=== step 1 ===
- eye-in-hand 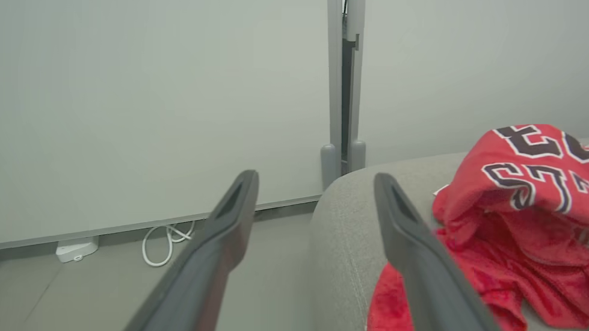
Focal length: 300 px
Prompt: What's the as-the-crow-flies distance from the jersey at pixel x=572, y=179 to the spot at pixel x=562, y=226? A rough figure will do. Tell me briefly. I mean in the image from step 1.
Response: My estimate is 0.04 meters.

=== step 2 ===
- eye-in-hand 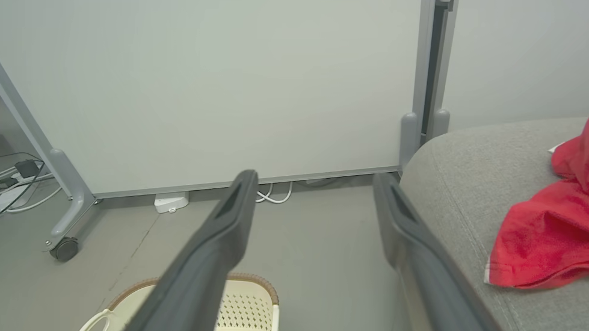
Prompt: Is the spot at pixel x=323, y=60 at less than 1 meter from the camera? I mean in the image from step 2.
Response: yes

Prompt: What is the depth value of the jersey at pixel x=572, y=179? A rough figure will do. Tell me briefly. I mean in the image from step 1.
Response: Close to 0.20 meters.

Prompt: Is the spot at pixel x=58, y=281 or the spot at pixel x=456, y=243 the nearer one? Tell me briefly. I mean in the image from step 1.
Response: The spot at pixel x=456, y=243 is closest.

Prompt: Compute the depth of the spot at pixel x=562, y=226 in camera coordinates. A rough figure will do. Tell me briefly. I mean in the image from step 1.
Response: That's 0.20 meters.

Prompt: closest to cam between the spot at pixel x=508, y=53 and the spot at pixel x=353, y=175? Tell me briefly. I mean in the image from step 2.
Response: Closer: the spot at pixel x=508, y=53

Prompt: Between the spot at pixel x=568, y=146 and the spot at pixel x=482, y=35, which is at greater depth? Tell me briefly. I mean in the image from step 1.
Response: I'd go with the spot at pixel x=482, y=35.

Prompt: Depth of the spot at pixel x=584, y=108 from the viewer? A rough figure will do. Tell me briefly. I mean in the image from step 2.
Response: It's about 0.67 meters away.

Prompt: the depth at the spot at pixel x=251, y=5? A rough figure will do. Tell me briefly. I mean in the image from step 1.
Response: 0.56 meters from the camera.

